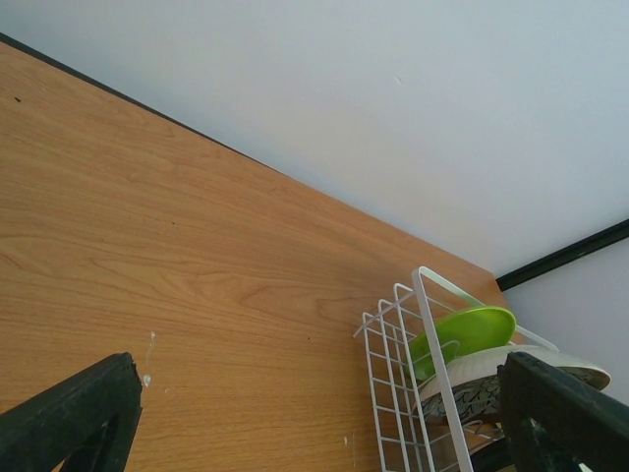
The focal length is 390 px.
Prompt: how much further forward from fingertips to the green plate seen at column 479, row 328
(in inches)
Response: 12.2 in

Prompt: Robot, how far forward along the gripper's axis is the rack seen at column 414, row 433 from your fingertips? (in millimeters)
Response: 234 mm

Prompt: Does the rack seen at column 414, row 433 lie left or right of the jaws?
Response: right

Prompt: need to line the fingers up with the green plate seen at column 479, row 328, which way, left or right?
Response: right

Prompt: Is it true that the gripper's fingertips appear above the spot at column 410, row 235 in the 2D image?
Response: no

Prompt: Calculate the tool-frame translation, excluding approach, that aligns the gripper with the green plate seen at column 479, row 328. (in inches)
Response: 7.9 in to the right and 8.9 in down

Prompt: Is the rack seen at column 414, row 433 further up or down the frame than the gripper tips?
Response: down

